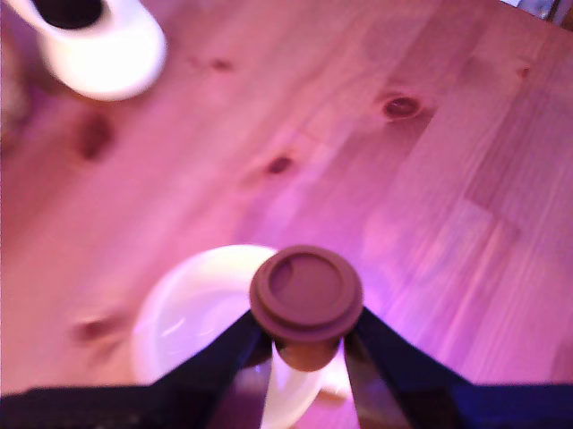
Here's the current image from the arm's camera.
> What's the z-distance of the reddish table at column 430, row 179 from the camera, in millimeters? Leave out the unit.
291
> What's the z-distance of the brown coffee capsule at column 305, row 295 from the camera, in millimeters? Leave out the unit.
95
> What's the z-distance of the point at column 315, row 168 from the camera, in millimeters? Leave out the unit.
290
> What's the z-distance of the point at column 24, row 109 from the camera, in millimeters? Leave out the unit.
298
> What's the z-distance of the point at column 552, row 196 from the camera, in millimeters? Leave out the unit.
289
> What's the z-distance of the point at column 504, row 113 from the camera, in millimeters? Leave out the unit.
315
